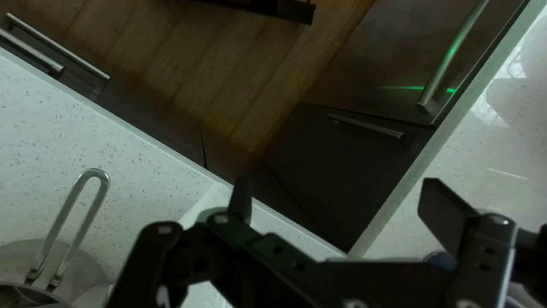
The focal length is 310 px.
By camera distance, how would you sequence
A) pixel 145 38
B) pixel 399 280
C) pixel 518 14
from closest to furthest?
pixel 399 280 → pixel 518 14 → pixel 145 38

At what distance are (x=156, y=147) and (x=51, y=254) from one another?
0.529 ft

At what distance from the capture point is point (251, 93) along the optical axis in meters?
1.420

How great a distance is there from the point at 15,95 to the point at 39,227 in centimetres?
15.9

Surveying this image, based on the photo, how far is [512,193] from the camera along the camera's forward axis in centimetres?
55.4

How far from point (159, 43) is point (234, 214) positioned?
1.348 m

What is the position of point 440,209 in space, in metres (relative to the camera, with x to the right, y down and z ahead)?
(0.074, 0.024, 0.140)

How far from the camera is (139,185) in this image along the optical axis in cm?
40.2

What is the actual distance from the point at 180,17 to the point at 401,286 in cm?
141.9

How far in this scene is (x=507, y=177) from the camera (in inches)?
21.37

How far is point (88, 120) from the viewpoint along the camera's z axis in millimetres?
367

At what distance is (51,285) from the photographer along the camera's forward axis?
308mm

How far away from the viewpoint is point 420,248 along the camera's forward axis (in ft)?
1.764

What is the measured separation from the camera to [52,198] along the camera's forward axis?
378mm

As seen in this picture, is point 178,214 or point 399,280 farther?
point 178,214

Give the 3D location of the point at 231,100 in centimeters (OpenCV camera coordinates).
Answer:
(-19.7, -24.4, 140.5)

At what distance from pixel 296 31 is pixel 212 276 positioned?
1437 millimetres

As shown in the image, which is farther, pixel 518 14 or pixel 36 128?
pixel 518 14

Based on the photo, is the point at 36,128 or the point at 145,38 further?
the point at 145,38

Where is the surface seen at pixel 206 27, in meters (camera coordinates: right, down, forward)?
(-0.293, -0.542, 1.326)

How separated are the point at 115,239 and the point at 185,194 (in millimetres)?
106

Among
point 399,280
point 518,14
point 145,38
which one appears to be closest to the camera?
point 399,280

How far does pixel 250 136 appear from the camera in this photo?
4.780 feet
